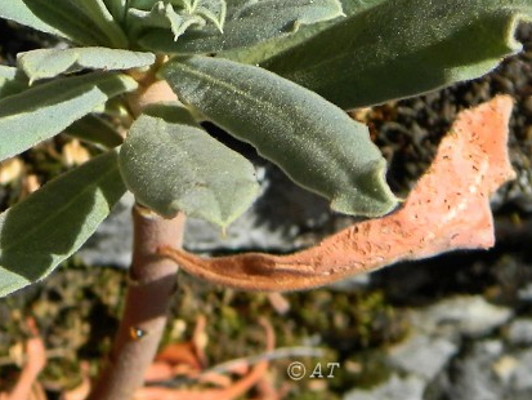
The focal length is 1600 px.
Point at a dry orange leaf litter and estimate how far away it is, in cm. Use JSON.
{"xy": [399, 230], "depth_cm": 16.5}
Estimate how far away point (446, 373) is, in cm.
25.8
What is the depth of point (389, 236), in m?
0.17
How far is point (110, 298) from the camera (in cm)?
24.8
